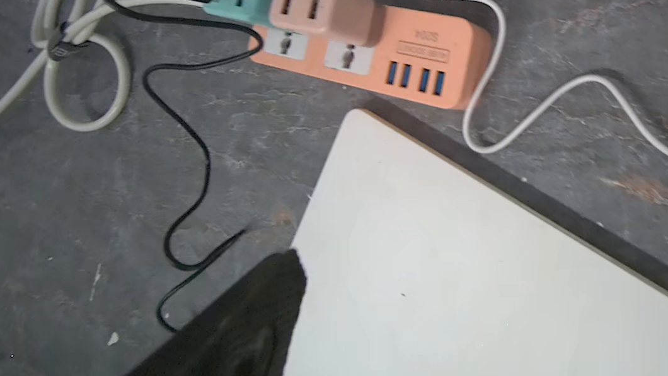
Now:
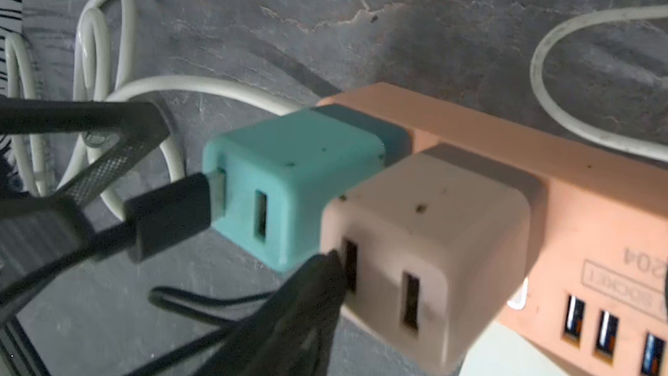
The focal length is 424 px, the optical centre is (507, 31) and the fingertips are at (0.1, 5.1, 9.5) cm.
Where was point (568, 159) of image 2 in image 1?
out of view
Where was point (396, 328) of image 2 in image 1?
[302, 17]
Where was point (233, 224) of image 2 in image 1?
[221, 4]
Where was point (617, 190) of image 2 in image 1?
[415, 6]
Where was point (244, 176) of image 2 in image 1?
out of view
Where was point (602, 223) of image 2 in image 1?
[407, 20]
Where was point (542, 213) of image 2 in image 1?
[381, 20]
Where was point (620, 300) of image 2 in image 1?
[413, 55]
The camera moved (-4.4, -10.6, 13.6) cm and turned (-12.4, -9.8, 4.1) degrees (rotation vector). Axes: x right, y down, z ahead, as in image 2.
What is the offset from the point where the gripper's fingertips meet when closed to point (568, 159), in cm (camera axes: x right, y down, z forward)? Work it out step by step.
Same point in image 1: out of view, so can't triangulate
Depth by eye ≈ 13.2 cm
Right of the camera ≈ 1.9 cm
Down from the camera ≈ 3.7 cm
From the fingertips = (right, down, depth) − fingertips = (1.9, 3.7, 13.2) − (0.1, 5.1, 9.5) = (1.8, -1.4, 3.7) cm
Between the fingers? no
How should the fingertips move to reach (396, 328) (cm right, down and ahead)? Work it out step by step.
Same point in image 1: (302, 17)
Lens distortion: small
Without the rotation = (302, 17) rotated by (12.4, 9.8, -4.1) degrees = (378, -61)
Shift in y = -61 − 328 = -389 px
Pixels from centre = -61 − 31 = -92 px
Depth = (focal length × move down − pixels from centre × move ahead) ÷ shift = (424 × (-10.6) − (-92) × 13.6) ÷ (-389) = (-4494.4 − (-1251.2)) ÷ (-389) = -3243.2 ÷ (-389) = 8.3 cm
Right of the camera ≈ -2.2 cm
Down from the camera ≈ 5.4 cm
From the fingertips = (right, down, depth) − fingertips = (-2.2, 5.4, 8.3) − (0.1, 5.1, 9.5) = (-2.3, 0.3, -1.2) cm
Between the fingers? maybe
